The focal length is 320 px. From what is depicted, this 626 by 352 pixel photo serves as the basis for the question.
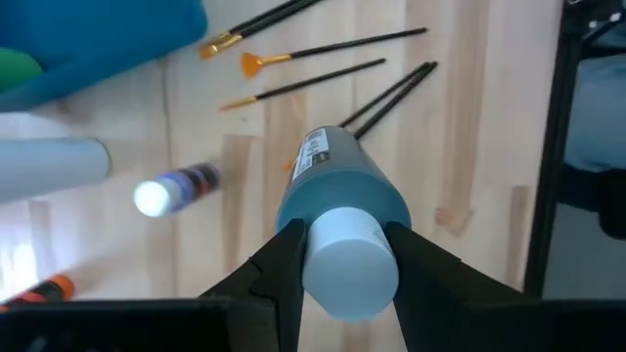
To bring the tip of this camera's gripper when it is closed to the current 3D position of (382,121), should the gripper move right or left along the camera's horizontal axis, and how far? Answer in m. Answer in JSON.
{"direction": "right", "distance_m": 0.055}

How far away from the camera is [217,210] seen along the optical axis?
0.34 metres

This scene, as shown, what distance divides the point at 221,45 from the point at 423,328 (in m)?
0.31

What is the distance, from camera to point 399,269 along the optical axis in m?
0.09

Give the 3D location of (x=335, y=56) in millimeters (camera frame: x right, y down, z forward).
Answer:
(19, -117, 303)

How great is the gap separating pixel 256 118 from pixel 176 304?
0.965 ft

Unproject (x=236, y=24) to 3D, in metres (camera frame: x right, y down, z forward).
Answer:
(-0.077, -0.149, 0.304)

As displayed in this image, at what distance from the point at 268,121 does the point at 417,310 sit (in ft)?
0.87

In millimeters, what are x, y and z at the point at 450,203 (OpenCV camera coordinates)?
(135, 25, 318)

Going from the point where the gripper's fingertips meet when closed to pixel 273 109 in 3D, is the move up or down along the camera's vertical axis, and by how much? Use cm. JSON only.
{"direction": "up", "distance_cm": 8.8}

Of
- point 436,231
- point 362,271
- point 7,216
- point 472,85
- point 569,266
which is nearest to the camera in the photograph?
point 362,271

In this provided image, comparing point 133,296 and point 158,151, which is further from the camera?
point 133,296

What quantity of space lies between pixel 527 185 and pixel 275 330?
331 millimetres

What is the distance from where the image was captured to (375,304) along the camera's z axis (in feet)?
0.29

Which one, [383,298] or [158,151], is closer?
[383,298]

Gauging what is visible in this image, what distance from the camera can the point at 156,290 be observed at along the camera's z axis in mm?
354

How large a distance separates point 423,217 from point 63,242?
0.40 meters

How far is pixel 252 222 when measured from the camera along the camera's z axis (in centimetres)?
33.4

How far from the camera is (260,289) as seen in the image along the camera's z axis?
6.2 centimetres

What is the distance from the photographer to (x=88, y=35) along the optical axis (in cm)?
31.5

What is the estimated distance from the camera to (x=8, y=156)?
0.23 meters

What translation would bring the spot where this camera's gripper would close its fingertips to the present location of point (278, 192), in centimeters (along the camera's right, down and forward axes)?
(-4.9, -0.5, 21.8)

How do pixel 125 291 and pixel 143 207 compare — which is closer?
pixel 143 207

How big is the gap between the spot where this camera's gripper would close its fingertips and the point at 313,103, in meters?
0.22

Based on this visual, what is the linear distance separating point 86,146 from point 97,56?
100mm

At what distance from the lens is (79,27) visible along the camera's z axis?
314 mm

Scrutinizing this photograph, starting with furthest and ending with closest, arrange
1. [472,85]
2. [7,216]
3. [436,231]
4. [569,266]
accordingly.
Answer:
1. [569,266]
2. [7,216]
3. [436,231]
4. [472,85]
